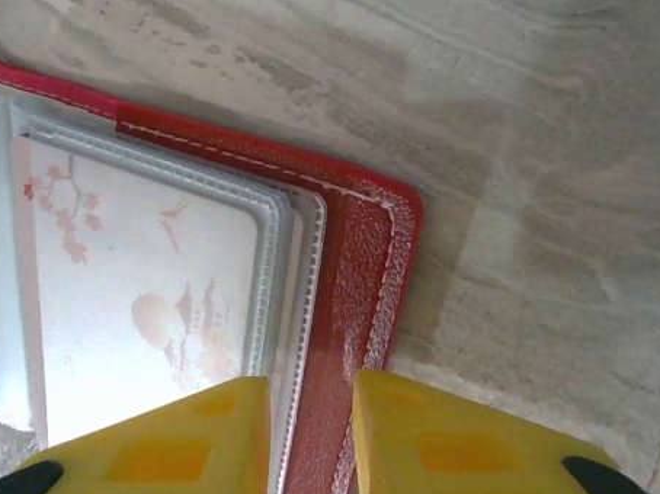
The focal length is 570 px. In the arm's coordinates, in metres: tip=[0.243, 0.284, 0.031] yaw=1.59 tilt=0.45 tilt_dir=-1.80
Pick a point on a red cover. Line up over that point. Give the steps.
Red cover: at (372, 209)
Going straight down, the gripper lands at: (340, 356)
Error right in the picture ≈ 0.006 m
Error up in the picture ≈ 0.029 m
Picture right, in the arm's axes = (cos(yaw), sin(yaw)) = (cos(1.59), sin(1.59)) = (-0.019, 1.000)
Picture up, in the arm's axes = (-sin(yaw), cos(yaw)) = (-1.000, -0.019)
Move = error right × picture right + error up × picture up = 0.006 × (-0.019, 1.000) + 0.029 × (-1.000, -0.019) = (-0.029, 0.005) m
Goal = tip + move = (0.243, 0.284) + (-0.029, 0.005) = (0.214, 0.289) m
Distance to move = √((-0.029)² + 0.005²) = 0.029 m
Already lined up (within 0.02 m)? 0.029 ≥ 0.02, so no
